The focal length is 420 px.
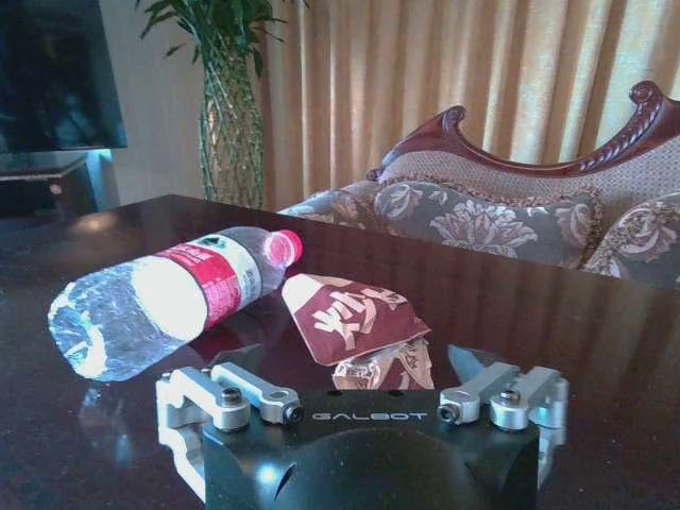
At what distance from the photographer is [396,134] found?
2.206m

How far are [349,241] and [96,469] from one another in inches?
12.50

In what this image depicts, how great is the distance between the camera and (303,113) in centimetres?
242.9

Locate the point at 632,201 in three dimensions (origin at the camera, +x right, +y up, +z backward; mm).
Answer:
(886, 168, -1225)

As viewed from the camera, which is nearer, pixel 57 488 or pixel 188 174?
pixel 57 488

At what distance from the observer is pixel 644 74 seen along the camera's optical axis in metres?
1.578

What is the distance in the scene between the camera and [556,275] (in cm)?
37.1

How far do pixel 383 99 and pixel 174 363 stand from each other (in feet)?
7.041

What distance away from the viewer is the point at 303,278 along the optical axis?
0.247 metres

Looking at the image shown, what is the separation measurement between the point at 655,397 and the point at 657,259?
1.047 meters

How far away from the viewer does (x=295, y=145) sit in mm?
2543

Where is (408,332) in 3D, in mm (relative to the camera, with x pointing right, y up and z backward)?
(41, -42, -235)

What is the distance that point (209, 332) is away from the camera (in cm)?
29.7

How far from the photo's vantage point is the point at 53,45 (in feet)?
6.019

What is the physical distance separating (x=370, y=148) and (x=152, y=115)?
1.306 meters

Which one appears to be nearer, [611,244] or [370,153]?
[611,244]

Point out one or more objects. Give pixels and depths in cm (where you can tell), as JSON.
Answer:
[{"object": "orange-brown wrapper", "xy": [356, 324], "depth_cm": 22.1}, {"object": "clear bottle", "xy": [175, 298]}]

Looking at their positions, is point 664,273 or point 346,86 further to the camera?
point 346,86
